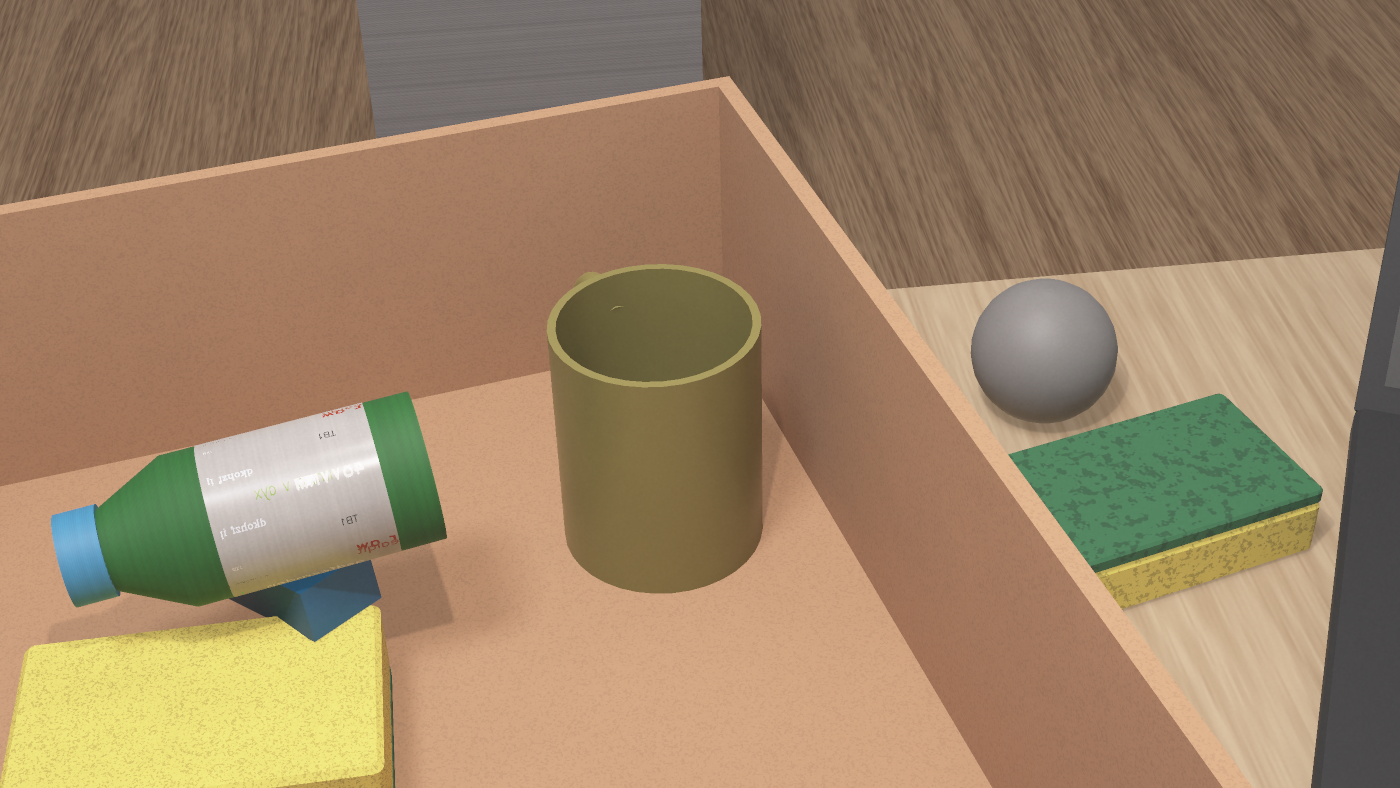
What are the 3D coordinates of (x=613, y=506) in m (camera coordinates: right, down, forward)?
(-0.030, 0.039, 0.656)

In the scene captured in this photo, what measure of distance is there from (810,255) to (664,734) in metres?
0.174

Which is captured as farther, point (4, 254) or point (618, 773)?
point (4, 254)

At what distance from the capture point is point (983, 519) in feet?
1.835

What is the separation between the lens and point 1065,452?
0.692 m

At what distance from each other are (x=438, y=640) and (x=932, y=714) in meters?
0.172

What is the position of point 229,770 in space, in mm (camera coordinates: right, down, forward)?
(-142, 113, 571)

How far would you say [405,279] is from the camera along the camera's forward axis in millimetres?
738

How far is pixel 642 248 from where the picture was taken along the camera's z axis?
0.764 m

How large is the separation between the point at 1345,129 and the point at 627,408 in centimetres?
180.5

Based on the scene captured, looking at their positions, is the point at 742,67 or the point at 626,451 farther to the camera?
the point at 742,67

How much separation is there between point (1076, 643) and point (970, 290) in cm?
33.7

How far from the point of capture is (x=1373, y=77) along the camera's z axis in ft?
7.622

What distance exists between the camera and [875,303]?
612 millimetres

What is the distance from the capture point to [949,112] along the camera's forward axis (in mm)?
2280

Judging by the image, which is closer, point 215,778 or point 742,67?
point 215,778

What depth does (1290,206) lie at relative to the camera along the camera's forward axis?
2091 mm
